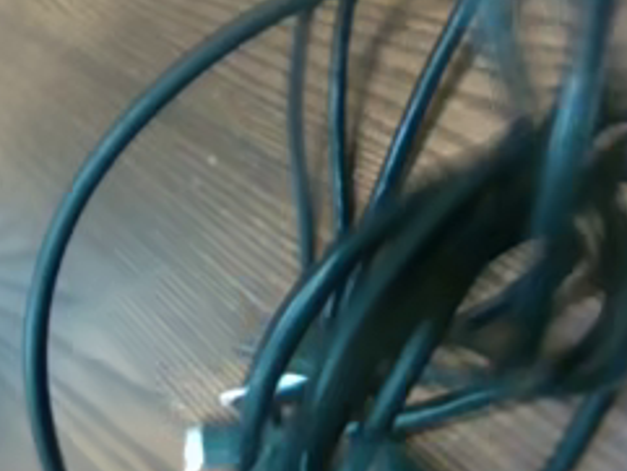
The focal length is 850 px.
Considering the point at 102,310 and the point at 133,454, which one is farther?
the point at 102,310

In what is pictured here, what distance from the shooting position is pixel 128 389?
0.985ft

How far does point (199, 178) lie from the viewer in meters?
0.282

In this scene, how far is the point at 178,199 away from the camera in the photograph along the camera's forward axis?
11.40 inches

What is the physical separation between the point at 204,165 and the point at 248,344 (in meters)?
0.063

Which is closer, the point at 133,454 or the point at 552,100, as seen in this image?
the point at 552,100

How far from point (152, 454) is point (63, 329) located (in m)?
0.082

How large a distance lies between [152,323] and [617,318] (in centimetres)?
16.3

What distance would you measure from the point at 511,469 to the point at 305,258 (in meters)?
0.076

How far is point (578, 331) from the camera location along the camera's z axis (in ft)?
0.594

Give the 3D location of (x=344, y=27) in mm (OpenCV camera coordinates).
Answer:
(8, -58, 237)

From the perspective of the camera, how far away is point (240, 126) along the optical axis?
26.7cm

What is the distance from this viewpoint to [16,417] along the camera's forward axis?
0.364 meters

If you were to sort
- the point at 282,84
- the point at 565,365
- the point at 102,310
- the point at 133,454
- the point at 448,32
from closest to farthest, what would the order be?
1. the point at 565,365
2. the point at 448,32
3. the point at 282,84
4. the point at 133,454
5. the point at 102,310

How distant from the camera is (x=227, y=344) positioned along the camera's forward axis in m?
0.262

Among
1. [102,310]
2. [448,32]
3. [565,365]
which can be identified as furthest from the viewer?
[102,310]

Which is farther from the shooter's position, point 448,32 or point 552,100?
point 448,32

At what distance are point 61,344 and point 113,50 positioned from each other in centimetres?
12.3

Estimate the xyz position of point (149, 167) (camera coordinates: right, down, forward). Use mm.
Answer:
(-60, -25, 304)

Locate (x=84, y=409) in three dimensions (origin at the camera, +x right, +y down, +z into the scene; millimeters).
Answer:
(-89, 67, 322)

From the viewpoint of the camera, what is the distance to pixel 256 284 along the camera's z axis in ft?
0.836

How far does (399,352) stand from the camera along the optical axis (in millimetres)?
132

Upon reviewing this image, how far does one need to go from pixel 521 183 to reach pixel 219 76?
16.2cm
